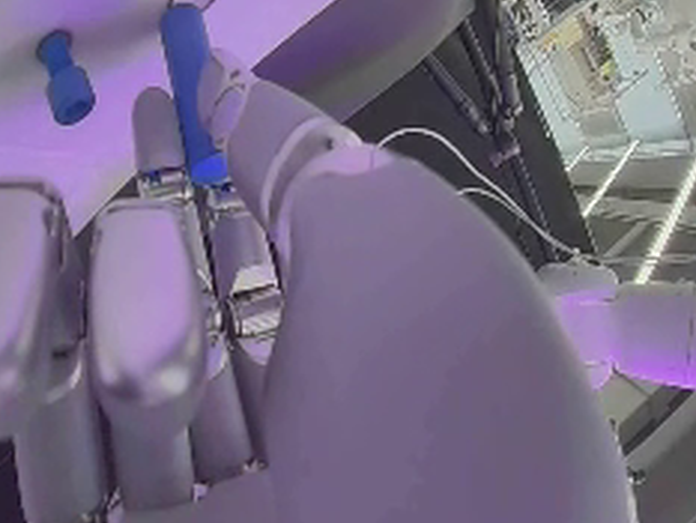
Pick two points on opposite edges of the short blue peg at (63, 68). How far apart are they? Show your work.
Actual size ≈ 2.4 cm
Edge pixels: (54, 30), (77, 120)
Apparent size = √((77 − 54)² + (120 − 30)²) = 93 px
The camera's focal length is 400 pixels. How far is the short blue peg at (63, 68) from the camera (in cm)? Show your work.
Depth = focal length × actual size ÷ apparent size = 400 × 2.4 ÷ 93 = 10.3 cm
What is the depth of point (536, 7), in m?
2.816
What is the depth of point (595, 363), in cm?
37.7
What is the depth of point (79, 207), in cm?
20.9
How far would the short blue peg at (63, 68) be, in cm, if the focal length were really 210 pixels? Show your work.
Depth = focal length × actual size ÷ apparent size = 210 × 2.4 ÷ 93 = 5.4 cm
